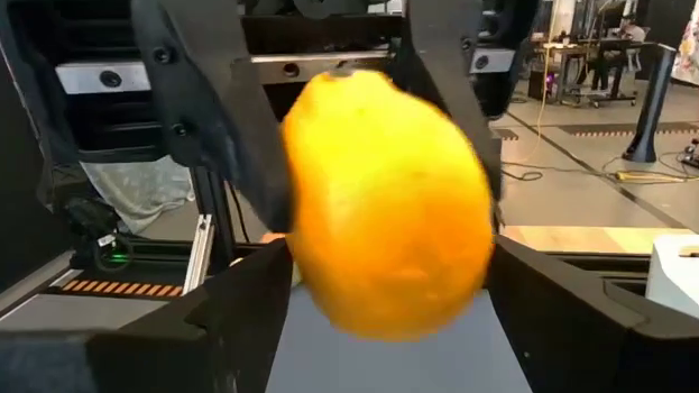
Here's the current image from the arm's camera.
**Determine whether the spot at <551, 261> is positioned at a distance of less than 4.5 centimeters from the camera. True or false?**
False

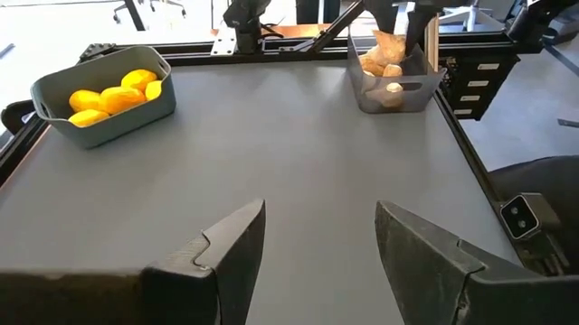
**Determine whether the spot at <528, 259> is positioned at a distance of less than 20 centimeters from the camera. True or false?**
False

